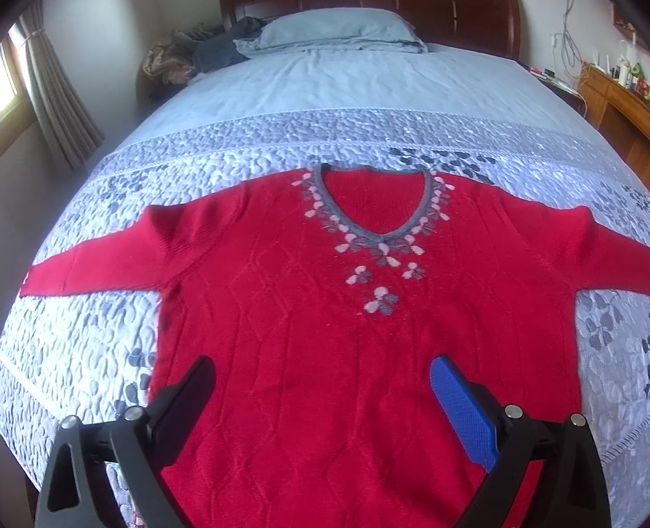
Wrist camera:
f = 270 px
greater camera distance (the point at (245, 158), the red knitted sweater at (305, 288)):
The point at (245, 158)
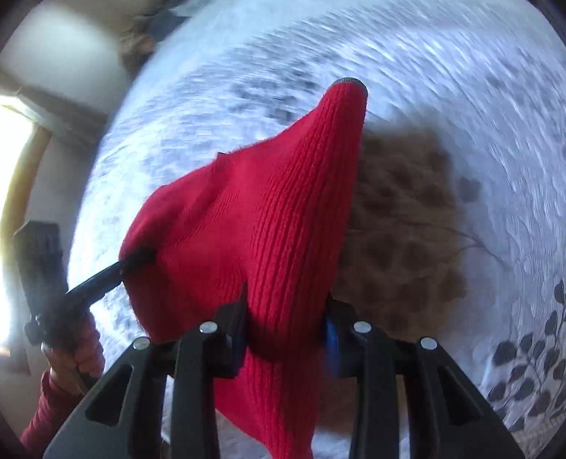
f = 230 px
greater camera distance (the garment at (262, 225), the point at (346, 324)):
The garment at (262, 225)
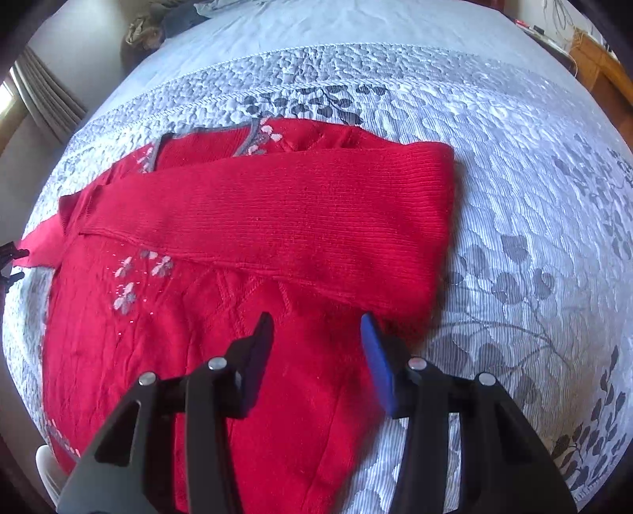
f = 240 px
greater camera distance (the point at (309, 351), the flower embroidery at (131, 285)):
The flower embroidery at (131, 285)
